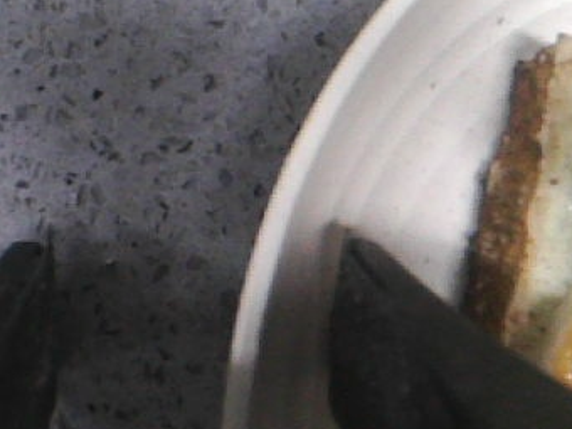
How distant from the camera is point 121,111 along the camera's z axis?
0.129 meters

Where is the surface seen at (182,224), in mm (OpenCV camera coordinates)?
(-16, 2, 131)

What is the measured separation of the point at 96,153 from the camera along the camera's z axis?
12.7 cm

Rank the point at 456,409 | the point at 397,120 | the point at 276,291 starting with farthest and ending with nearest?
1. the point at 397,120
2. the point at 276,291
3. the point at 456,409

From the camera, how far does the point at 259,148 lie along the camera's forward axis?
135 millimetres

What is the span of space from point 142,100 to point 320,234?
35mm

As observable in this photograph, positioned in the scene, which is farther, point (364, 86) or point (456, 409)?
point (364, 86)

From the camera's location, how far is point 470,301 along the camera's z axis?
137 mm

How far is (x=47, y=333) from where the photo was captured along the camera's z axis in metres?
0.114

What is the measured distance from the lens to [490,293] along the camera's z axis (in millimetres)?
130

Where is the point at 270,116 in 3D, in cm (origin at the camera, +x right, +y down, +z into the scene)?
(-0.2, -1.6, 13.5)

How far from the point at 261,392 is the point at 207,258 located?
0.028 metres

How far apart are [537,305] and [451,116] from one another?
3.2cm

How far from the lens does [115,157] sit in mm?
128

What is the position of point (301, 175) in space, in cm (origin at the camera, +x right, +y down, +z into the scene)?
(0.2, -0.5, 10.7)

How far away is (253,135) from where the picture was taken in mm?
134

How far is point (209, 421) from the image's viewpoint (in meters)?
0.132

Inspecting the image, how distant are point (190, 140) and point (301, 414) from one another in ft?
0.145

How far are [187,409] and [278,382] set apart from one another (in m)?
0.021

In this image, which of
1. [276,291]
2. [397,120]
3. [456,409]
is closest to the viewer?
[456,409]

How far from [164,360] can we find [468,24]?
0.233 ft

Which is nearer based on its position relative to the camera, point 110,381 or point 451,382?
point 451,382

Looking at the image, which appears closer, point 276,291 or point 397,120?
point 276,291
